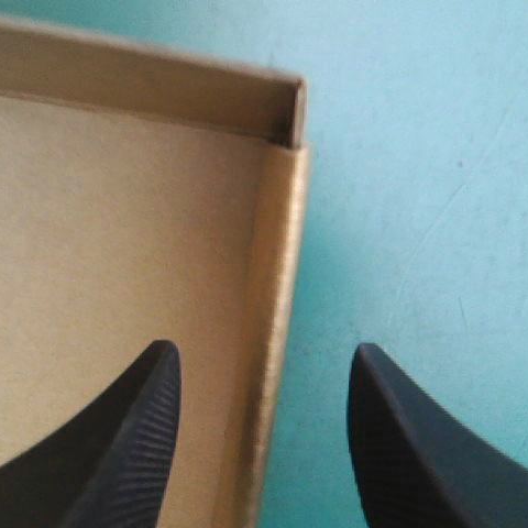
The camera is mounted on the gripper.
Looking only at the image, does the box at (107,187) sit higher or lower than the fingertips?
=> In the image, the box at (107,187) appears higher than the fingertips.
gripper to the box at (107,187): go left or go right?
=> Left!
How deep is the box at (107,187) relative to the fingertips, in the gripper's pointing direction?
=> 94 mm from the fingertips.
